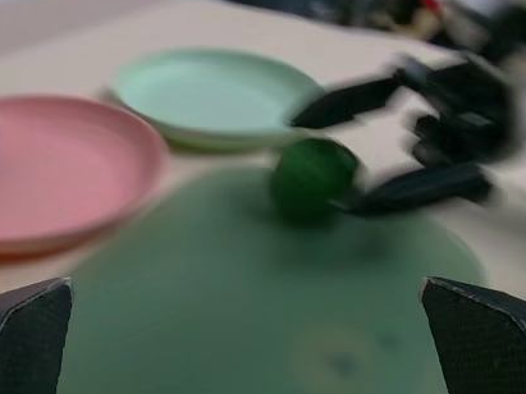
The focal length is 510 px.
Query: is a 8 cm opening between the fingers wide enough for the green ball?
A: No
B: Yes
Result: B: Yes
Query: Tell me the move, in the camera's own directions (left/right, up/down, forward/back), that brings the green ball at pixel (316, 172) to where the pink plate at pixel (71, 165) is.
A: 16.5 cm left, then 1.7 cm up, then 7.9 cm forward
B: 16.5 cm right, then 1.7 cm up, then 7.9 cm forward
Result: A: 16.5 cm left, then 1.7 cm up, then 7.9 cm forward
